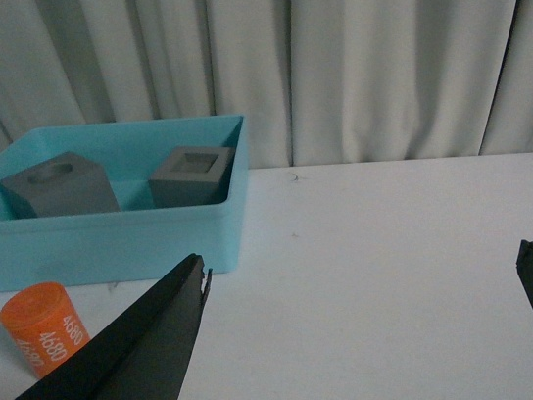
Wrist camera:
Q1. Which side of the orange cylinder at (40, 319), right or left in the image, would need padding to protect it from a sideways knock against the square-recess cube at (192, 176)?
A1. Right

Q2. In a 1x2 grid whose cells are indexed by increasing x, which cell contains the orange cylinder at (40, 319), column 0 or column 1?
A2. Column 0

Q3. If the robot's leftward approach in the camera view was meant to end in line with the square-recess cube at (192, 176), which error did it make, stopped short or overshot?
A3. Stopped short

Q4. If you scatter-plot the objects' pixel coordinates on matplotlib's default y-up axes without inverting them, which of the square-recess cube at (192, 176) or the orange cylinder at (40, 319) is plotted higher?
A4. The orange cylinder

